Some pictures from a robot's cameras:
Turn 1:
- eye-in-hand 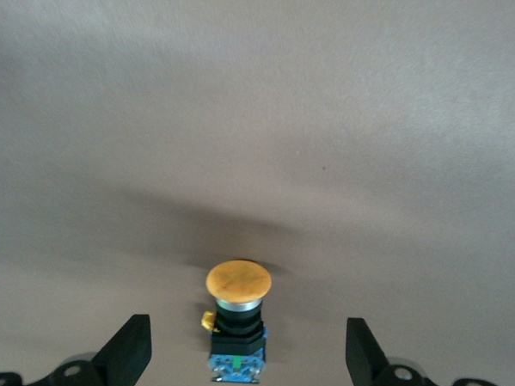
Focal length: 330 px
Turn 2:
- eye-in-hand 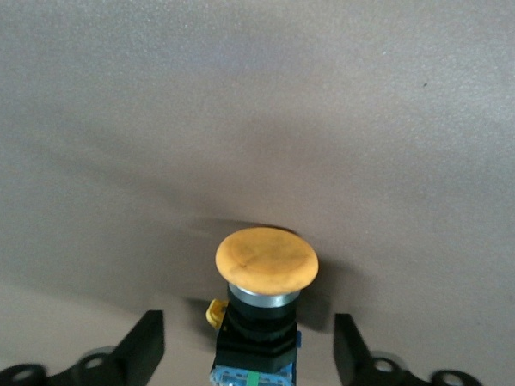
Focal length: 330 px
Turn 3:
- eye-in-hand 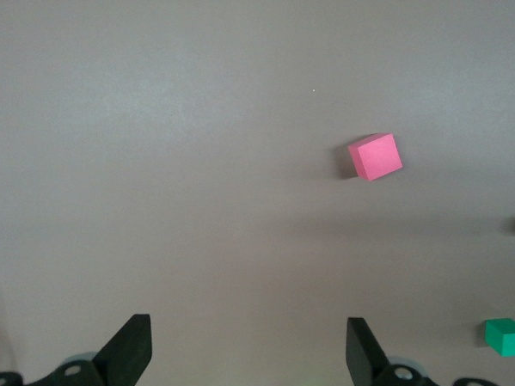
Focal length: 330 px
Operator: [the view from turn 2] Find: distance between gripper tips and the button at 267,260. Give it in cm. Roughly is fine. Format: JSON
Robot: {"answer_cm": 6}
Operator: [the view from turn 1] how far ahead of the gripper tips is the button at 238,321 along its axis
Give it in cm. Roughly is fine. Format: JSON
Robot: {"answer_cm": 4}
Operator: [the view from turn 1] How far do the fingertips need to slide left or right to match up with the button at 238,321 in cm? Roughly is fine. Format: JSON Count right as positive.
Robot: {"right_cm": -1}
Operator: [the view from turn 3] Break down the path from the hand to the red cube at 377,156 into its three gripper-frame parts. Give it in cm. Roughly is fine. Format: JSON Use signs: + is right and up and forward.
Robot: {"right_cm": 18, "up_cm": 12, "forward_cm": 38}
